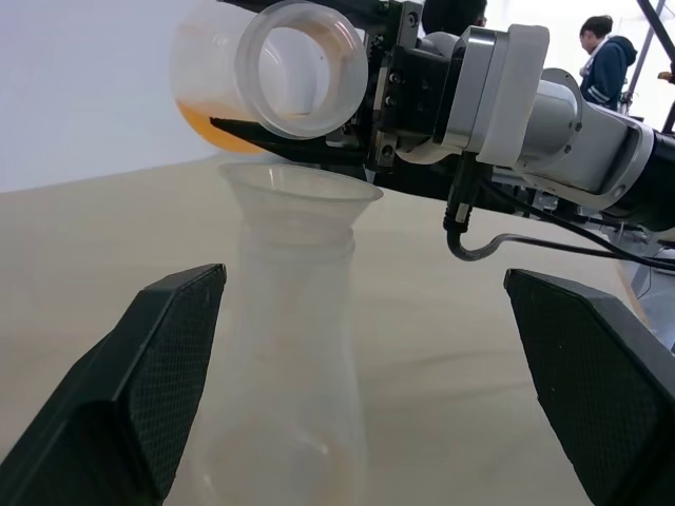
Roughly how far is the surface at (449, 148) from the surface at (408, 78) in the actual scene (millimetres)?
approx. 37 millimetres

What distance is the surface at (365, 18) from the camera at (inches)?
approx. 7.2 inches

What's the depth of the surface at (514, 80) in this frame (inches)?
approx. 6.6 inches

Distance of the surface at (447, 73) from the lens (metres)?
approx. 0.171 metres

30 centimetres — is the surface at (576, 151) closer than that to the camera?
yes

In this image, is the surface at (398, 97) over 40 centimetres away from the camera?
no

